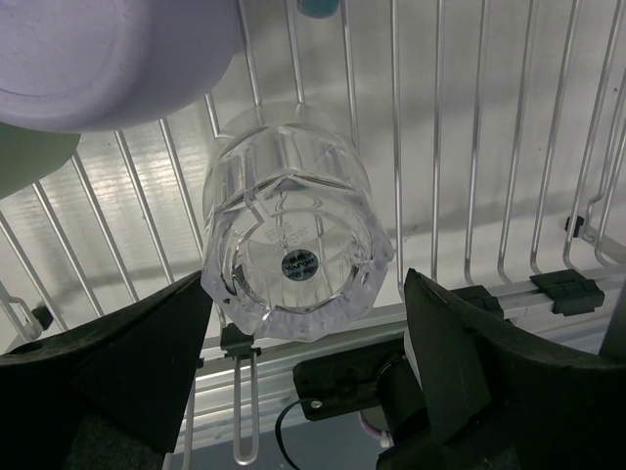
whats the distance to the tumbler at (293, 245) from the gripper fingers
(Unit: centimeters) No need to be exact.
approx 2 centimeters
